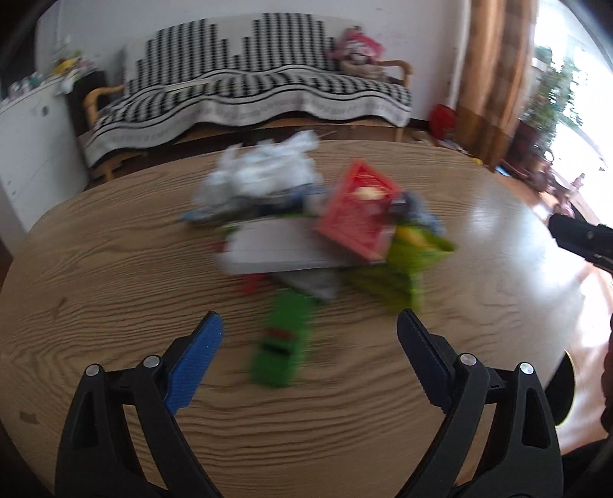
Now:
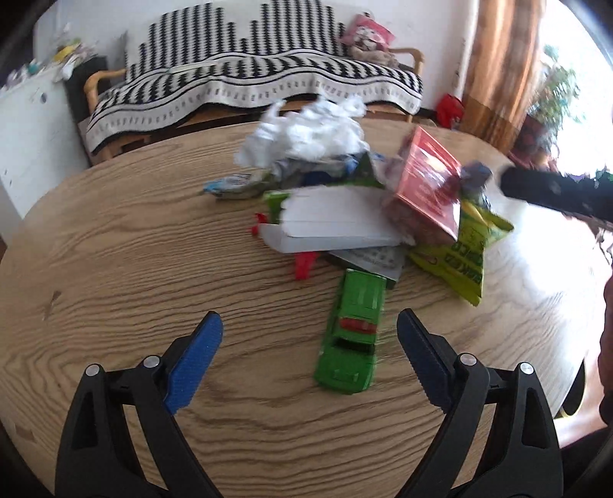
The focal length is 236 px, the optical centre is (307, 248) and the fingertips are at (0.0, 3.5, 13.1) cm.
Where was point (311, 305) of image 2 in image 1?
[255, 316]
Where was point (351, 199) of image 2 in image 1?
[290, 229]
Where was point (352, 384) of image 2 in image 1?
[274, 379]
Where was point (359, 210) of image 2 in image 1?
[297, 239]
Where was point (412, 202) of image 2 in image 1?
[338, 233]
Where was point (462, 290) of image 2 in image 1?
[396, 307]
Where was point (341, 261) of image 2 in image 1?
[282, 280]
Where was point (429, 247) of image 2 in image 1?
[362, 269]
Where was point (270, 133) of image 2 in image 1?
[223, 177]
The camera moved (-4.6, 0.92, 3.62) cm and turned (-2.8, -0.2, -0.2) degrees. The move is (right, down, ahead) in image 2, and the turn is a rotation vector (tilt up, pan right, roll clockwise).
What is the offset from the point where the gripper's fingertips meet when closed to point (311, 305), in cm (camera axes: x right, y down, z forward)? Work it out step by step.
Same point in image 1: (255, 316)
Lens distortion: small
Without the rotation = (255, 316) rotated by (2.8, 0.2, 0.2) degrees = (256, 303)
Parallax in x = 256 - 311 = -55 px
Pixels from centre = 256 - 307 = -51 px
Depth = (focal length * move right - pixels from centre * move ahead) / parallax = (236 * (-4.6) - (-51) * 3.62) / (-55) = (-1085.6 - (-184.62)) / (-55) = -900.98 / (-55) = 16.4 cm
Right of the camera = (x - centre x) * depth / focal length = (311 - 307) * 16.4 / 236 = 0.3 cm
Down from the camera = (y - centre y) * depth / focal length = (305 - 248) * 16.4 / 236 = 4.0 cm
Offset = (right, down, depth) - fingertips = (0.3, 4.0, 16.4) - (0.0, 3.5, 13.1) = (0.3, 0.5, 3.3) cm
Between the fingers? no
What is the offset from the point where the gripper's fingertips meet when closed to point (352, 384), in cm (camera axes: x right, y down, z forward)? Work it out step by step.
Same point in image 1: (274, 379)
Lens distortion: too large to triangulate
Estimated depth: about 11.1 cm
Right of the camera: about 2.4 cm
Down from the camera: about 7.4 cm
Offset = (right, down, depth) - fingertips = (2.4, 7.4, 11.1) - (0.0, 3.5, 13.1) = (2.4, 3.9, -2.0) cm
Between the fingers? no
